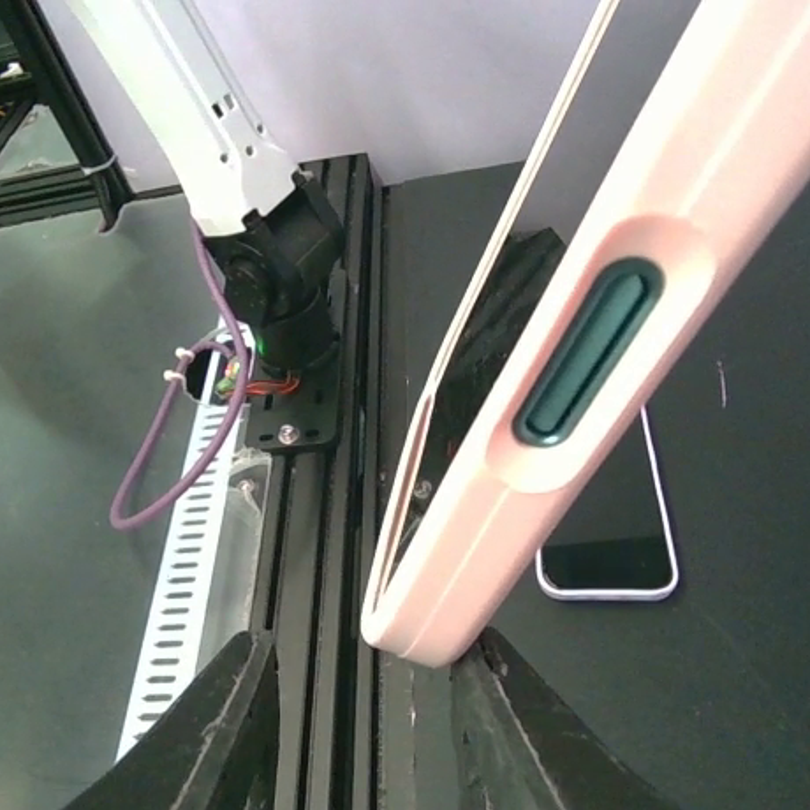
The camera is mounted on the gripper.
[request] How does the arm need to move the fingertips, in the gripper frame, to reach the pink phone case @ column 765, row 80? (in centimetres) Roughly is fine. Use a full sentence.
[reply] The end effector reaches the pink phone case with its fingertips after moving 3 centimetres right, 7 centimetres up and 2 centimetres back.
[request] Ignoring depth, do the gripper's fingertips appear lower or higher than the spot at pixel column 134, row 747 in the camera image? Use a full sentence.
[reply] The gripper's fingertips are higher in the camera image.
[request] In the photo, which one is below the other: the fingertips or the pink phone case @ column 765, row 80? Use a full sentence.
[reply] The fingertips appear below the pink phone case @ column 765, row 80 in the photo.
